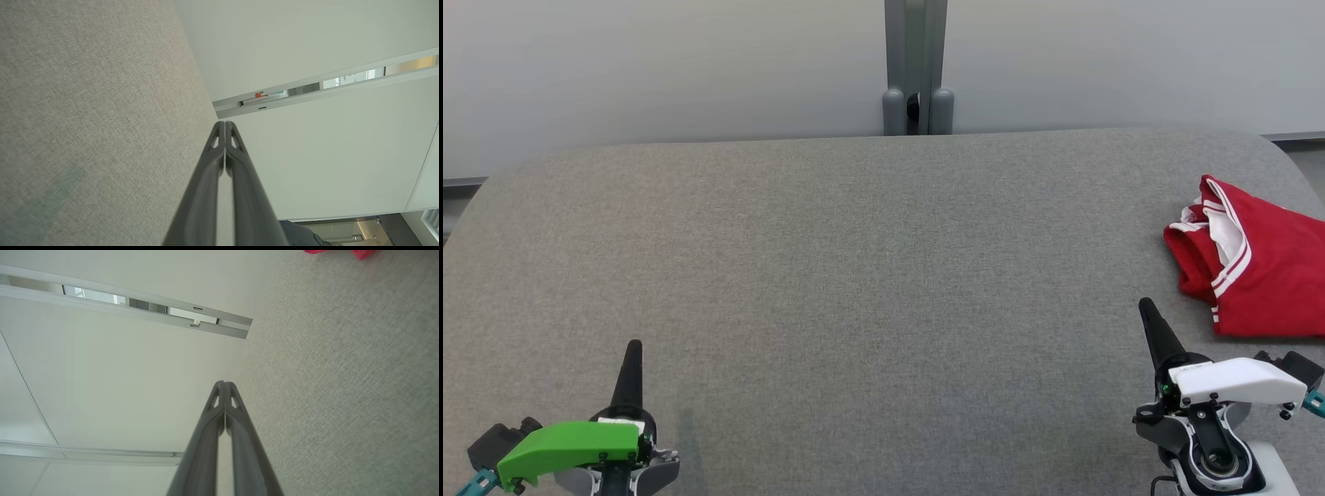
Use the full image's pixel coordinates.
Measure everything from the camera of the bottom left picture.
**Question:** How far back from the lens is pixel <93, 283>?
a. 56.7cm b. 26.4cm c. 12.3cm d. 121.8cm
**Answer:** a. 56.7cm

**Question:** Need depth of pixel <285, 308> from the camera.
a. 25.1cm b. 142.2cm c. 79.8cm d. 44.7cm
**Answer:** a. 25.1cm

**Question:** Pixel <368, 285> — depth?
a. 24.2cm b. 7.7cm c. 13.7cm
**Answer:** c. 13.7cm

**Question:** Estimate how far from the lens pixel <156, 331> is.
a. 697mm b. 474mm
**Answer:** a. 697mm

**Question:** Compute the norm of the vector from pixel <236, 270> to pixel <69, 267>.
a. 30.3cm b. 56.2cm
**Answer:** b. 56.2cm

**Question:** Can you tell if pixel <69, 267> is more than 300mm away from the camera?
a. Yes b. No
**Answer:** a. Yes

